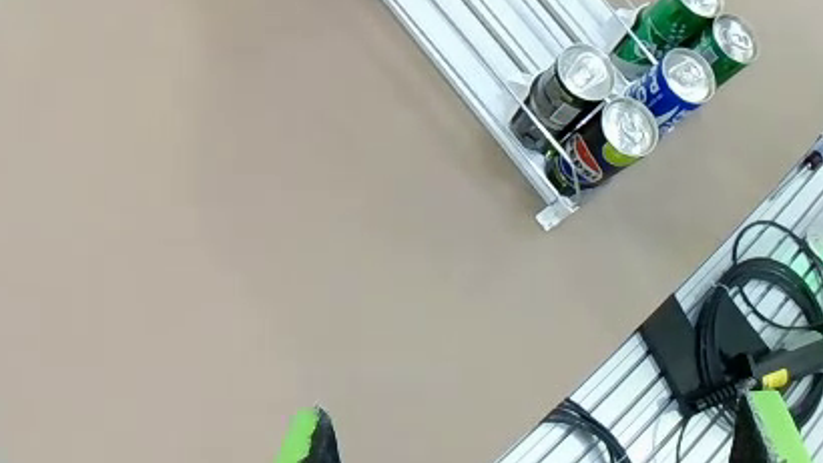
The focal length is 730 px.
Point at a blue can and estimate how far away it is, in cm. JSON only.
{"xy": [679, 85], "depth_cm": 57.7}
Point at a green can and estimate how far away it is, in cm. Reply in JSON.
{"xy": [727, 45], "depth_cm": 61.0}
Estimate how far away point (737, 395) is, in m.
0.803
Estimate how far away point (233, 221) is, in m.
0.566
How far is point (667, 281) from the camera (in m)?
0.685
